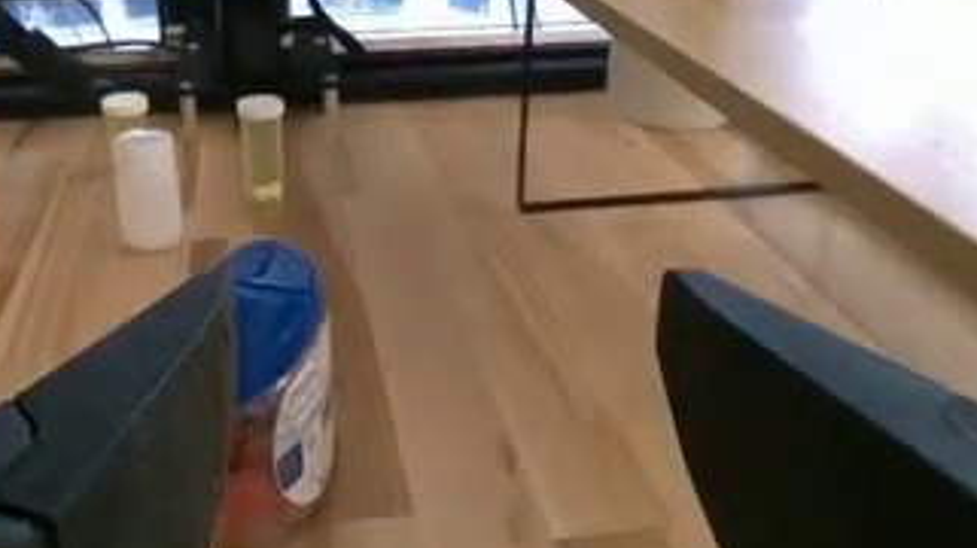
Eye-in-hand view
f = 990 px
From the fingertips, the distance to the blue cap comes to 220 millimeters.
